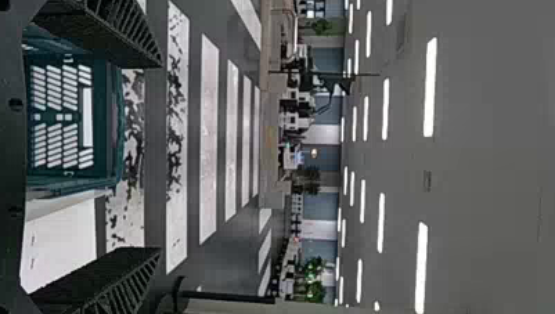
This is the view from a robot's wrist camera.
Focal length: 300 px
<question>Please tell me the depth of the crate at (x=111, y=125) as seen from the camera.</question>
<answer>43.6 cm.</answer>
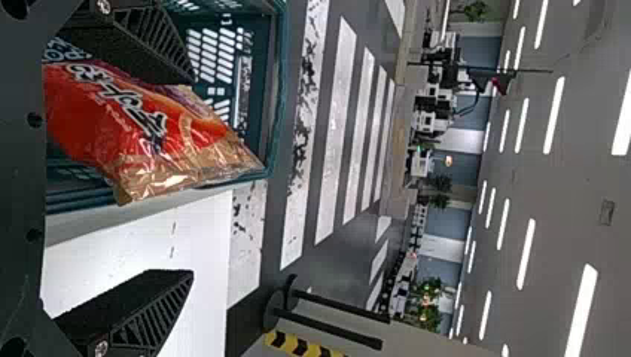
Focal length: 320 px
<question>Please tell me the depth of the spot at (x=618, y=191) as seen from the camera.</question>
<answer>306.3 cm.</answer>
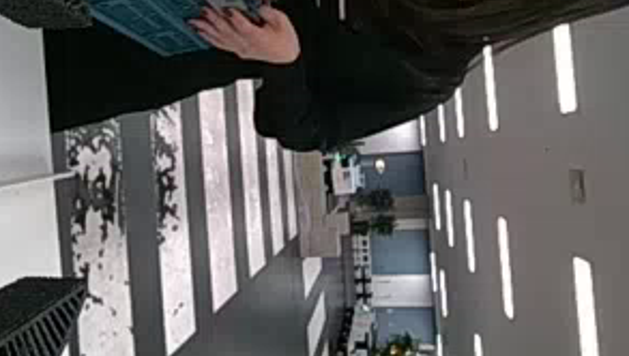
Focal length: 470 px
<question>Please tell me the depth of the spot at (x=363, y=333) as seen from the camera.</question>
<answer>1084.3 cm.</answer>
